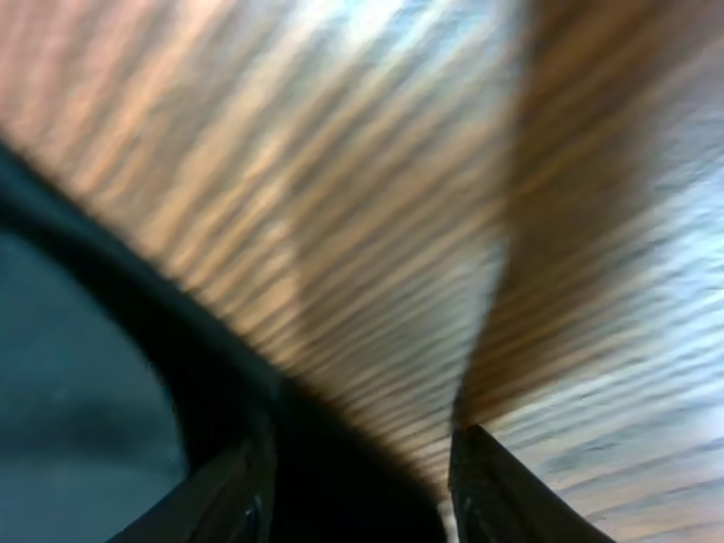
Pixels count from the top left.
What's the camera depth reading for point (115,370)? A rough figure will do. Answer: Around 0.11 m.
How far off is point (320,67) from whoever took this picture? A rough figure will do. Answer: Around 0.06 m.
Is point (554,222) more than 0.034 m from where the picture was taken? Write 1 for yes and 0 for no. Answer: 1
